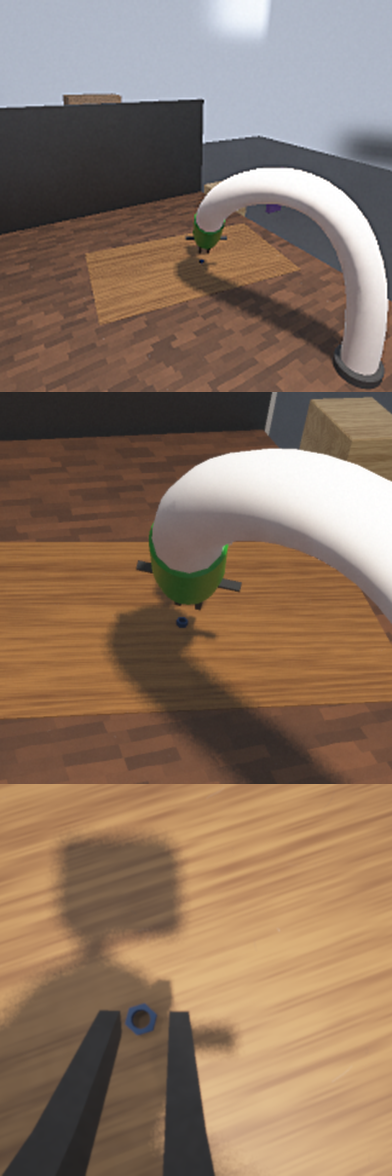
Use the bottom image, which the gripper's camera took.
Camera distance of the nut @ (133, 1014)?
Looks like 5.3 in.

What distance separates pixel (346, 972) from the camera?
Pixel (346, 972) sits about 6.0 in away.

How far does pixel (178, 825) lie from the point of view of this shot?
Approximately 6.4 in.

Camera-wise, pixel (216, 1104) or pixel (245, 900), which is closer?
Pixel (216, 1104) is in front.

what is distance of pixel (370, 1104) to the camera
5.5 in or so.

